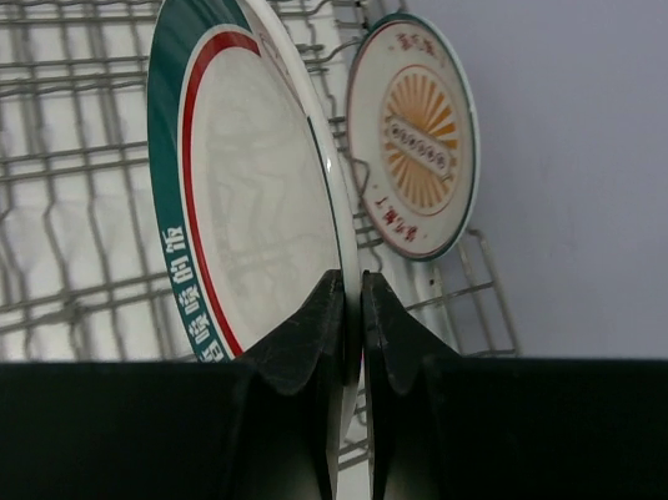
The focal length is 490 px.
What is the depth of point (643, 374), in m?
0.033
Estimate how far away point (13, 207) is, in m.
0.381
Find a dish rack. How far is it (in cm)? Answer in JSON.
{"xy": [61, 274], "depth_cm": 37.9}
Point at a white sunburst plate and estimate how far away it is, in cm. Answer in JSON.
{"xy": [411, 112], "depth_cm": 39.3}
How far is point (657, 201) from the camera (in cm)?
30.7
